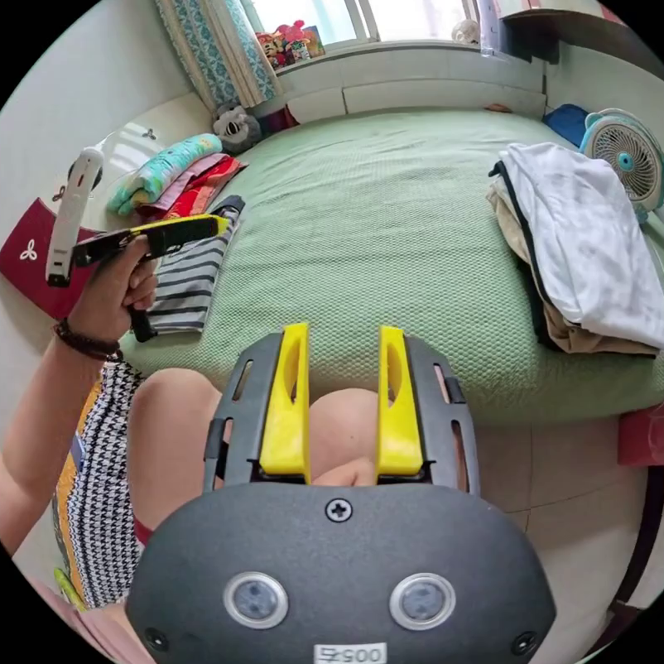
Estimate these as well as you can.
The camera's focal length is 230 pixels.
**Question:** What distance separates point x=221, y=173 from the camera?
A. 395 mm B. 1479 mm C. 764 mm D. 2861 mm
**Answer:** C

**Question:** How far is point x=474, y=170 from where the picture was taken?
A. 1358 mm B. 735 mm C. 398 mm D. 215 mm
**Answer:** C

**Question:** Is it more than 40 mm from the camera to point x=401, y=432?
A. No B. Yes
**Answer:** B

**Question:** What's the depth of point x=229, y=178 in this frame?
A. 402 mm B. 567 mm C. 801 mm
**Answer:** C

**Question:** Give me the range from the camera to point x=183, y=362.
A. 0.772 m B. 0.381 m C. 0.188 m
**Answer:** B

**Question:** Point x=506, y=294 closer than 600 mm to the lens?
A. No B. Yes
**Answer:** B

